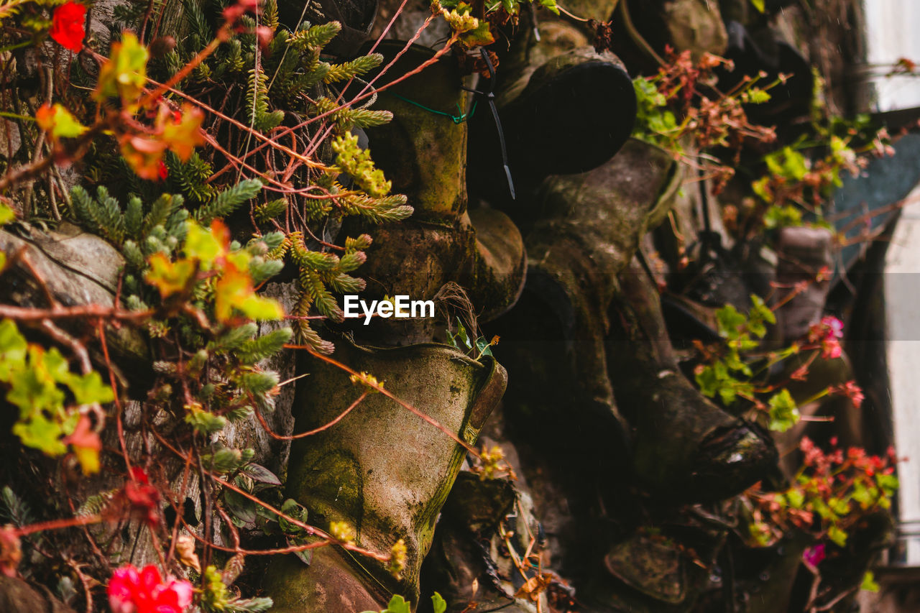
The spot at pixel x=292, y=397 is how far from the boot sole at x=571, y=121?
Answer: approximately 29.9cm
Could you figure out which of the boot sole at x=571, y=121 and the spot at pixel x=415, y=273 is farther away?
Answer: the boot sole at x=571, y=121
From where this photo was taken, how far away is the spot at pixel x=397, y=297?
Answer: approximately 48.2cm
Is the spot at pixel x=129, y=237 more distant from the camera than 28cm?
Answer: yes
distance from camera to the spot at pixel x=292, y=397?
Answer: approximately 49.7cm
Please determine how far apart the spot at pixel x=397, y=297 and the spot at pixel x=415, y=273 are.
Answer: approximately 1.9cm
